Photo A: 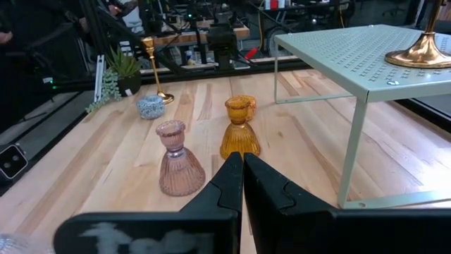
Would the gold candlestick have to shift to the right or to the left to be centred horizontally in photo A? Right.
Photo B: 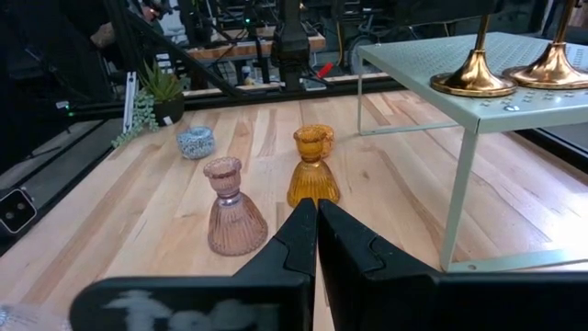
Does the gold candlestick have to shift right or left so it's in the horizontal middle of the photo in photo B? Left.
